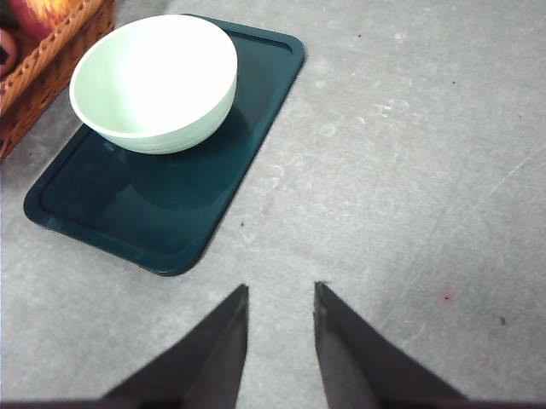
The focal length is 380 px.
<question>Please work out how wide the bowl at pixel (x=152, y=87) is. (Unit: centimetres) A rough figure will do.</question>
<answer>around 13 cm</answer>
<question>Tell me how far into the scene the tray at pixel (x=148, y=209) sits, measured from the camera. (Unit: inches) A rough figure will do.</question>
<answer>around 12 in</answer>
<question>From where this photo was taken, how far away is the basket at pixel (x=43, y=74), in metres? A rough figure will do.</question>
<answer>around 0.35 m</answer>
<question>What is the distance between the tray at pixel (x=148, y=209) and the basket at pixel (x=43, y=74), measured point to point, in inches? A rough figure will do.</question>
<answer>around 7 in</answer>
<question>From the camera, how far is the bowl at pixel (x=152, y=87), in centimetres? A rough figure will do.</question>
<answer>around 36 cm</answer>
